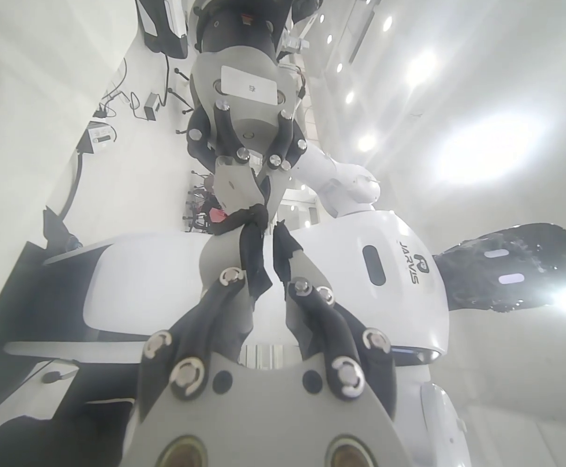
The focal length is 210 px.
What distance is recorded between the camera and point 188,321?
0.075 m

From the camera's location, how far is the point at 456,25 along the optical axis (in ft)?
11.155

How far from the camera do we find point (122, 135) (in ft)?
5.180

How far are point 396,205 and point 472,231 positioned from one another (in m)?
1.348

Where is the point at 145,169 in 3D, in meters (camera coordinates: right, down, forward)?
(-1.336, -0.613, 1.949)

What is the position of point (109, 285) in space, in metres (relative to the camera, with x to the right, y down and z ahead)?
(-0.270, 0.080, 0.311)

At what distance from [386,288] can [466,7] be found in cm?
522.8

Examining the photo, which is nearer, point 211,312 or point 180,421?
point 180,421

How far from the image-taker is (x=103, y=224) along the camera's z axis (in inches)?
56.44

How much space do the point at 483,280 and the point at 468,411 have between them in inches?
198.09

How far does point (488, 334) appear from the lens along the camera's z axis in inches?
132.28

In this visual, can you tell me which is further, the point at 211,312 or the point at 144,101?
the point at 144,101

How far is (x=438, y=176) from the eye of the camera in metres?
3.818

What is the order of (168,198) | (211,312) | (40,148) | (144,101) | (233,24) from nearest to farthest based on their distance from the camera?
(211,312) < (233,24) < (40,148) < (144,101) < (168,198)

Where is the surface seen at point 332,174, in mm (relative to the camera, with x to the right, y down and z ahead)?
(112, -136, 493)

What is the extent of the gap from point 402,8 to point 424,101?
6.355ft

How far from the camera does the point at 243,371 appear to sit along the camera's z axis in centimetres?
6.0

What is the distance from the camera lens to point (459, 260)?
45.9 cm

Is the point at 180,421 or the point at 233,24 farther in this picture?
the point at 233,24

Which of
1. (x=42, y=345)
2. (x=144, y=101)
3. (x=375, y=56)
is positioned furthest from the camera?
(x=375, y=56)

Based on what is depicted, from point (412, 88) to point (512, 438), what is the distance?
18.623 ft

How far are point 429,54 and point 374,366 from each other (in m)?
5.447

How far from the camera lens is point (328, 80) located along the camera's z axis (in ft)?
19.533
